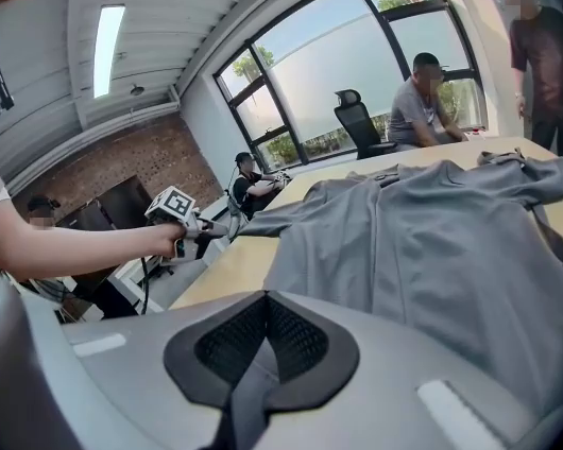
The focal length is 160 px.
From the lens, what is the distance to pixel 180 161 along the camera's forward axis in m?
2.64

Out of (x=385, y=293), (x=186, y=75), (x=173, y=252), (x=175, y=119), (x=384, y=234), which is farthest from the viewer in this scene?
(x=175, y=119)

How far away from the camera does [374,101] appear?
1478 mm

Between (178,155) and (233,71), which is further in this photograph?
(178,155)

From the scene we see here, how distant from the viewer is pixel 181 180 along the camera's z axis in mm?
2682

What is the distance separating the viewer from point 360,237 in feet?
0.81

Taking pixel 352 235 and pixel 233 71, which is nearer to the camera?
pixel 352 235

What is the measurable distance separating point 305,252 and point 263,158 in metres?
2.87

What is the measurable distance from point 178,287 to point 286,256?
2050mm

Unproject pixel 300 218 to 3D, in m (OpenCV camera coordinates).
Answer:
(0.043, -0.016, 0.370)

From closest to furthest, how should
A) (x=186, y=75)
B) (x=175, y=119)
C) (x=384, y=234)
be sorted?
(x=384, y=234) → (x=186, y=75) → (x=175, y=119)

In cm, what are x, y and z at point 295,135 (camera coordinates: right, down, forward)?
(23.2, -134.9, 220.2)

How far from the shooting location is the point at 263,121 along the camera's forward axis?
2.29 meters

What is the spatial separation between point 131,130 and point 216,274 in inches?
132.91

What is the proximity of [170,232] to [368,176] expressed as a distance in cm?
53.3

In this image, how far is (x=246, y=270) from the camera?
0.33 meters

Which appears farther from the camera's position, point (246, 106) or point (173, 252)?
point (246, 106)

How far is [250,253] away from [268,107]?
2.57 m

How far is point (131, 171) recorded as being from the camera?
6.414 ft

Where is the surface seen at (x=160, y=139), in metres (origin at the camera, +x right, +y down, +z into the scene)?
(-2.259, -1.593, 2.292)

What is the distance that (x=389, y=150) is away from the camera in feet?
3.46

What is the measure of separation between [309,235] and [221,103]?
2.98 metres

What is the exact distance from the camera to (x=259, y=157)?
2.79 metres
